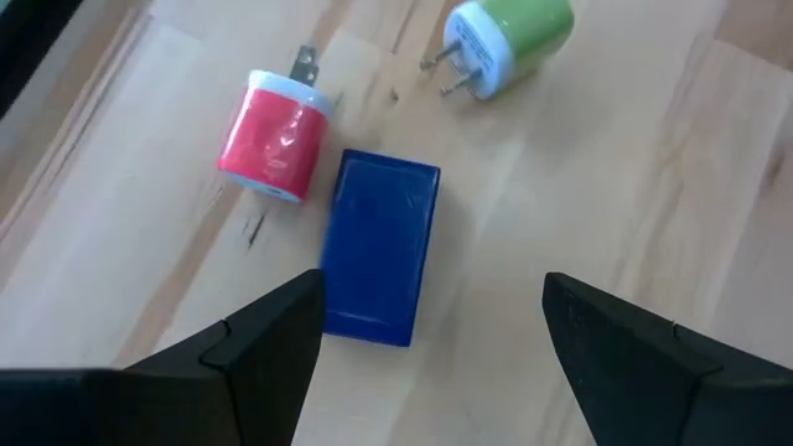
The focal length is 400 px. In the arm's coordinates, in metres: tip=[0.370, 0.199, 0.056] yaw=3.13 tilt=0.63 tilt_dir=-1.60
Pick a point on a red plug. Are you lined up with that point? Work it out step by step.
Red plug: pixel (275, 138)
Where the gripper would land if it went straight down: (426, 306)
Offset right in the picture ≈ -0.048 m
Offset up in the picture ≈ 0.047 m
Picture right, in the arm's axes = (cos(yaw), sin(yaw)) = (cos(3.13), sin(3.13)) = (-1.000, 0.012)
Picture up, in the arm's axes = (-sin(yaw), cos(yaw)) = (-0.012, -1.000)
Move = offset right · picture right + offset up · picture up = -0.048 · (-1.000, 0.012) + 0.047 · (-0.012, -1.000) = (0.047, -0.048) m
New position = tip + move = (0.370, 0.199) + (0.047, -0.048) = (0.417, 0.151) m
Length of the move = √(0.047² + (-0.048)²) = 0.067 m
Lined up (within 0.02 m)? 0.067 ≥ 0.02, so no
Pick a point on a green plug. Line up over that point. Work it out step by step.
Green plug: pixel (511, 39)
Where the gripper would land if it went straight down: (426, 306)
Offset right in the picture ≈ 0.026 m
Offset up in the picture ≈ 0.082 m
Picture right, in the arm's axes = (cos(yaw), sin(yaw)) = (cos(3.13), sin(3.13)) = (-1.000, 0.012)
Picture up, in the arm's axes = (-sin(yaw), cos(yaw)) = (-0.012, -1.000)
Move = offset right · picture right + offset up · picture up = 0.026 · (-1.000, 0.012) + 0.082 · (-0.012, -1.000) = (-0.027, -0.082) m
New position = tip + move = (0.370, 0.199) + (-0.027, -0.082) = (0.343, 0.117) m
Length of the move = √((-0.027)² + (-0.082)²) = 0.086 m
Lined up already (within 0.02 m)? 0.086 ≥ 0.02, so no
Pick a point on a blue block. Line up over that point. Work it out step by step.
Blue block: pixel (378, 245)
Where the gripper would land if it went straight down: (426, 306)
Offset right in the picture ≈ -0.017 m
Offset up in the picture ≈ 0.018 m
Picture right, in the arm's axes = (cos(yaw), sin(yaw)) = (cos(3.13), sin(3.13)) = (-1.000, 0.012)
Picture up, in the arm's axes = (-sin(yaw), cos(yaw)) = (-0.012, -1.000)
Move = offset right · picture right + offset up · picture up = -0.017 · (-1.000, 0.012) + 0.018 · (-0.012, -1.000) = (0.017, -0.018) m
New position = tip + move = (0.370, 0.199) + (0.017, -0.018) = (0.387, 0.181) m
Length of the move = √(0.017² + (-0.018)²) = 0.025 m
Lined up already (within 0.02 m)? 0.025 ≥ 0.02, so no
